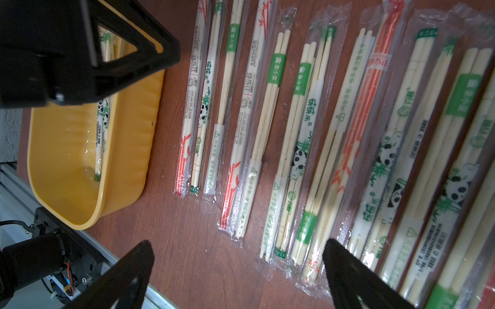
In 3D, how far are the fingertips from the yellow tray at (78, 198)? Use m. Format: JSON
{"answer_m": 0.272}

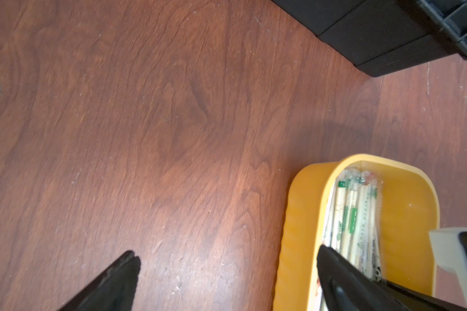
In 3D, how far are the fingertips from the black toolbox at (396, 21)? Use m. Format: JSON
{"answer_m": 0.240}

